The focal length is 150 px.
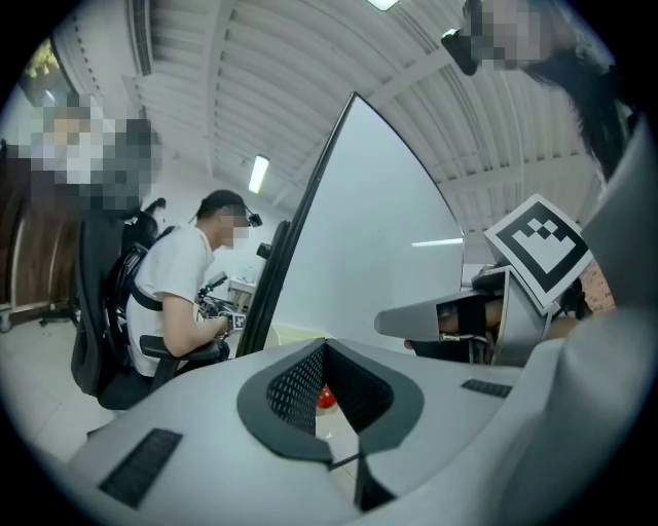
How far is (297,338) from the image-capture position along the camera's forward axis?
0.29 meters

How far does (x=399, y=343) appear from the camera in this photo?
0.54m

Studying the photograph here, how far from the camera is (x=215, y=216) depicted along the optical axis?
22.91 inches
